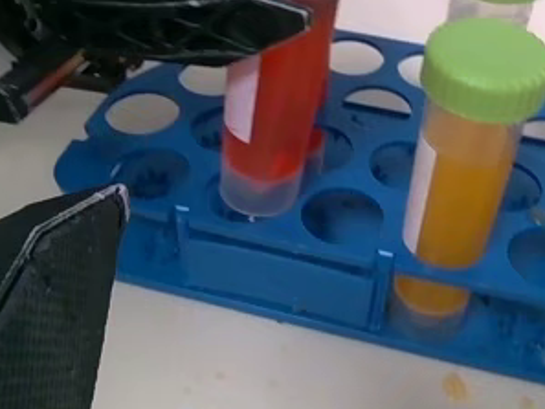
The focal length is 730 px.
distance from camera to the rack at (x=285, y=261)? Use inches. Close to 9.8 in.
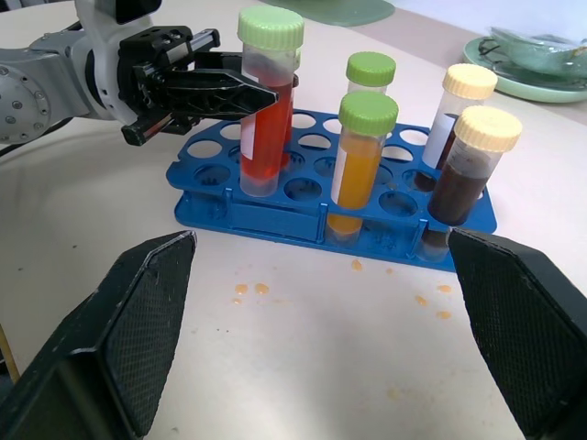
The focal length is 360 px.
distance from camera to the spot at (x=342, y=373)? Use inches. Close to 8.6 in.
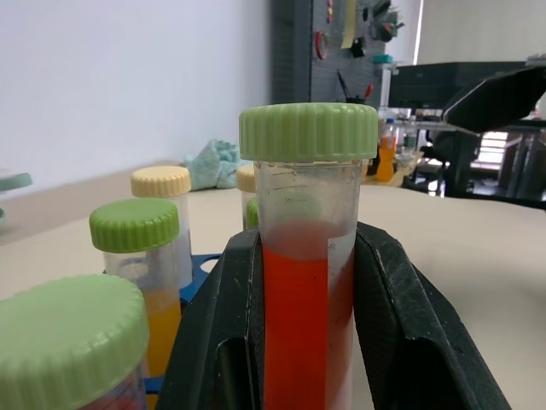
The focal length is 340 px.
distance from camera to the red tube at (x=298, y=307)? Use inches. Close to 3.2 in.
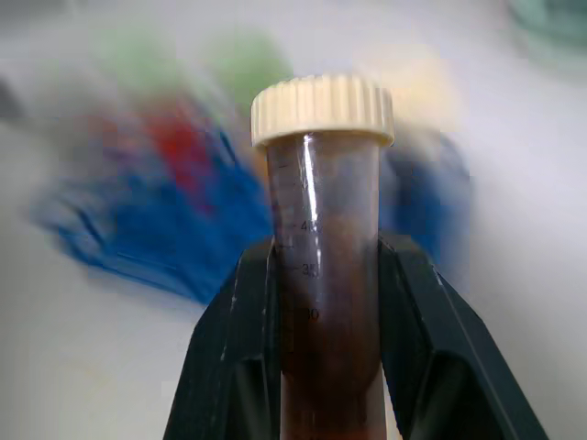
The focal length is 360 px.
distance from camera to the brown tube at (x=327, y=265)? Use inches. Close to 3.0 in.
